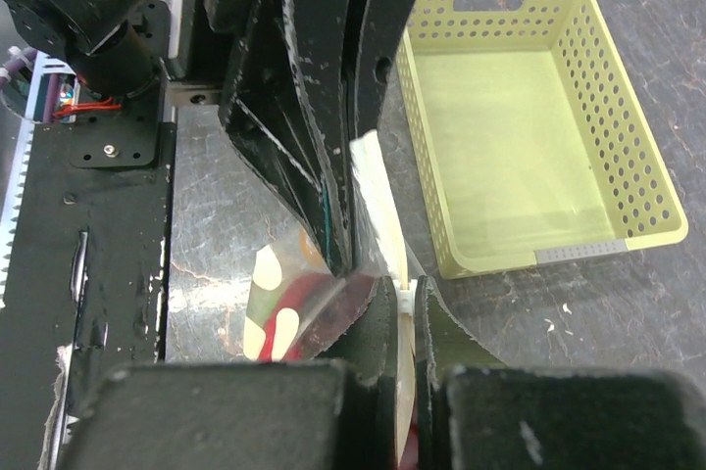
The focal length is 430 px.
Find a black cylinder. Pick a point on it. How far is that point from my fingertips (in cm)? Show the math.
Where the fingertips would meet: pixel (409, 284), depth ~ 15.0 cm
Black cylinder: pixel (114, 70), depth ~ 36.5 cm
Forward = object depth - fingertip depth = 36.5 - 15.0 = 21.5 cm
Right of the fingertips ~ -25.9 cm
Down from the fingertips ~ -16.1 cm
Distance = sqrt(forward**2 + right**2 + down**2) = sqrt(21.5**2 + (-25.9)**2 + (-16.1)**2) = 37.3 cm
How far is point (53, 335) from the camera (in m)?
0.326
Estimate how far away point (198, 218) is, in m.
0.378
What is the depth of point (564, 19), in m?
0.469
